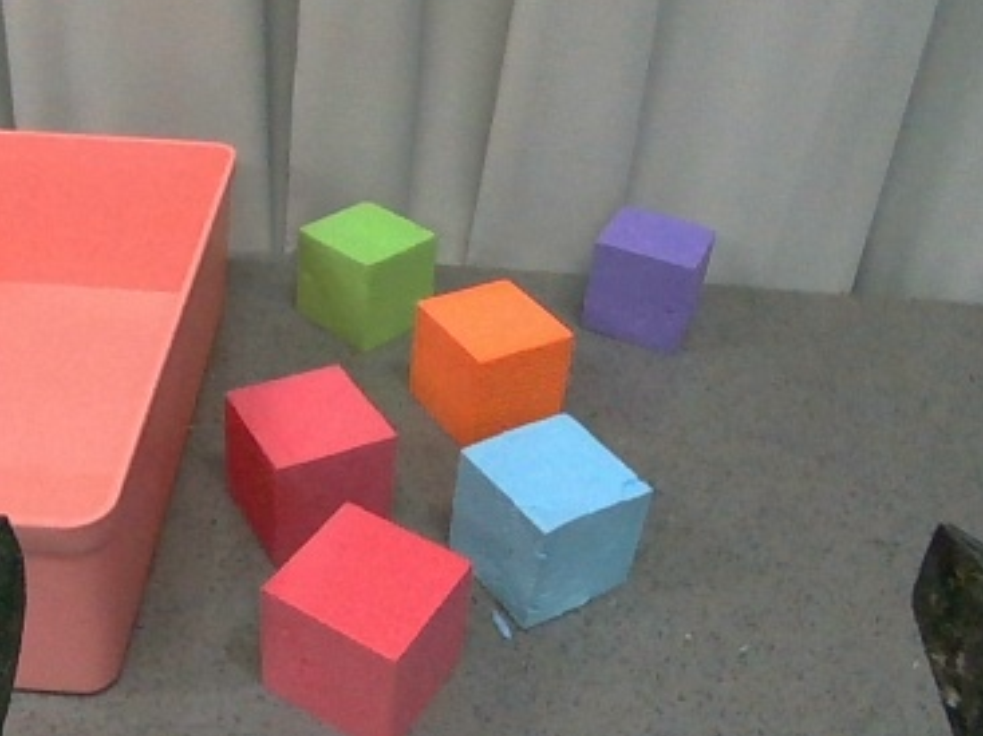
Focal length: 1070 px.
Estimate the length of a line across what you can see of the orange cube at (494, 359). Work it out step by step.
Physical size: about 9.2 cm
Edges: (411, 380), (572, 340)
Size in the image = sqrt((572 - 411)^2 + (380 - 340)^2) = 166 px
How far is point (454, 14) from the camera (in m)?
0.66
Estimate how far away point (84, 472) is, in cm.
53.3
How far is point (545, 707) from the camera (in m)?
0.43
